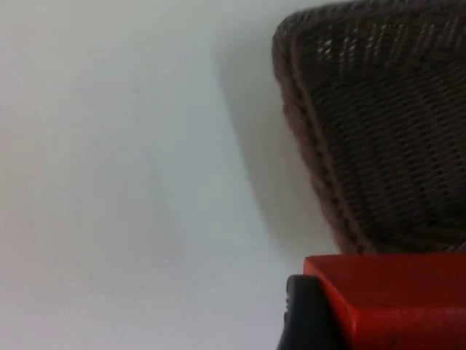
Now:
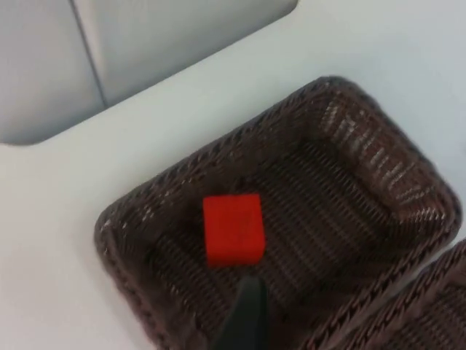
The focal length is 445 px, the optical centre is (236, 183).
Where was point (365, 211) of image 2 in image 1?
out of view
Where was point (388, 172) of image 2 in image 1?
out of view
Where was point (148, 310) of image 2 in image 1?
[316, 137]
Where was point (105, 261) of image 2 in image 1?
[281, 69]
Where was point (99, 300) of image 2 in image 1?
[232, 134]
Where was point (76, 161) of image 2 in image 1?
out of view
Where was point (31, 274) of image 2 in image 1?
[166, 82]
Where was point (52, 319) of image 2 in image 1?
[178, 135]
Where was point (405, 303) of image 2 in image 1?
out of view
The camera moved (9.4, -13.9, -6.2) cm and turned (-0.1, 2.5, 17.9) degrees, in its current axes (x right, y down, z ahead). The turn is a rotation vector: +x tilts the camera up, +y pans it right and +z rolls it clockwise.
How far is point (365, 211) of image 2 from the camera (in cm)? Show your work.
In image 1: out of view, so can't triangulate
Depth ~ 44.8 cm
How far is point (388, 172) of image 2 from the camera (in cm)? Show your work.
In image 1: out of view, so can't triangulate
Depth ~ 43.8 cm
